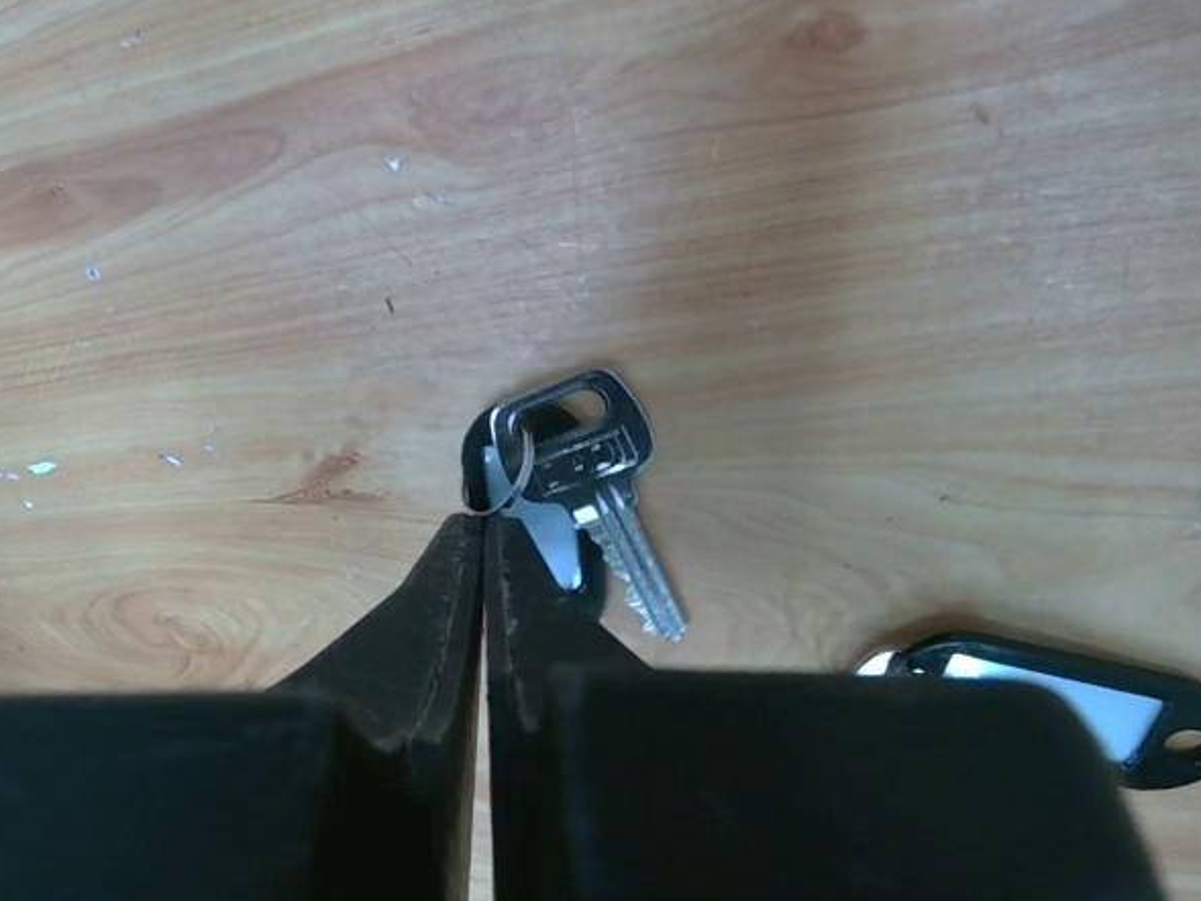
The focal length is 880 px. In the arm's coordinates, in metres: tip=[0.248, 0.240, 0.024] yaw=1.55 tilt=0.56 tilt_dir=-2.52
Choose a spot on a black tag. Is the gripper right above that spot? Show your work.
Black tag: at (1134, 726)
Going straight down, the gripper lands at: (474, 501)
Error right in the picture ≈ 0.106 m
Error up in the picture ≈ -0.018 m
Picture right, in the arm's axes = (cos(yaw), sin(yaw)) = (cos(1.55), sin(1.55)) = (0.021, 1.000)
Picture up, in the arm's axes = (-sin(yaw), cos(yaw)) = (-1.000, 0.021)
Move = error right * picture right + error up * picture up = 0.106 * (0.021, 1.000) + (-0.018) * (-1.000, 0.021) = (0.020, 0.106) m
Target = tip + move = (0.248, 0.240) + (0.020, 0.106) = (0.268, 0.346) m
Length of the move = sqrt(0.020^2 + 0.106^2) = 0.108 m
Lined up (within 0.02 m)? 0.108 >= 0.02, so no
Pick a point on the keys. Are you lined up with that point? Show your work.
Keys: at (584, 478)
Going straight down, the gripper lands at: (474, 501)
Error right in the picture ≈ 0.021 m
Error up in the picture ≈ 0.010 m
Picture right, in the arm's axes = (cos(yaw), sin(yaw)) = (cos(1.55), sin(1.55)) = (0.021, 1.000)
Picture up, in the arm's axes = (-sin(yaw), cos(yaw)) = (-1.000, 0.021)
Move = error right * picture right + error up * picture up = 0.021 * (0.021, 1.000) + 0.010 * (-1.000, 0.021) = (-0.010, 0.021) m
Target = tip + move = (0.248, 0.240) + (-0.010, 0.021) = (0.238, 0.261) m
Length of the move = sqrt((-0.010)^2 + 0.021^2) = 0.023 m
Lined up (within 0.02 m)? 0.023 >= 0.02, so no
